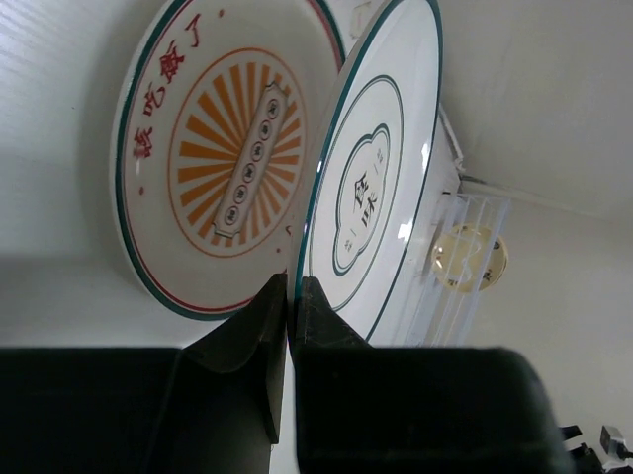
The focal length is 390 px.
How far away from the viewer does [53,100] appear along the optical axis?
0.407 feet

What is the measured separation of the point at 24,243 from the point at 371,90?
14.1 centimetres

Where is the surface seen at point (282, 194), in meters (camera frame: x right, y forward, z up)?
(-0.017, 0.246, 0.030)

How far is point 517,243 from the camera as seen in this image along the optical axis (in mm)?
1003

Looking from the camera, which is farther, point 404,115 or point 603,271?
point 603,271

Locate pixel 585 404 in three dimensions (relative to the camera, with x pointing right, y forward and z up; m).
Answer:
(0.659, 0.918, -0.391)

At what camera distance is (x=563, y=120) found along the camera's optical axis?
638 mm

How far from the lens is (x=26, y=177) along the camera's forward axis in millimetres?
124

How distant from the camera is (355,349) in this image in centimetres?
3.5

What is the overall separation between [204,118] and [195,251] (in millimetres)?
64

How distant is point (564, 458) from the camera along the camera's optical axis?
0.03 meters

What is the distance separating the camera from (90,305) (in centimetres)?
15.8

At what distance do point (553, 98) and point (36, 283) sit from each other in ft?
2.30

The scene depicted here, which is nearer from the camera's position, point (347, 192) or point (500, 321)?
point (347, 192)

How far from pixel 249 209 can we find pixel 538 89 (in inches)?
22.48

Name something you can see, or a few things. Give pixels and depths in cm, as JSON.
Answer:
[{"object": "orange sunburst plate", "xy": [213, 148], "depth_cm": 18.5}, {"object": "tan plate", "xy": [471, 257], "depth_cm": 79.1}]

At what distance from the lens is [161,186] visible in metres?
0.17

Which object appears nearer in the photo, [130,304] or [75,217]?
[75,217]
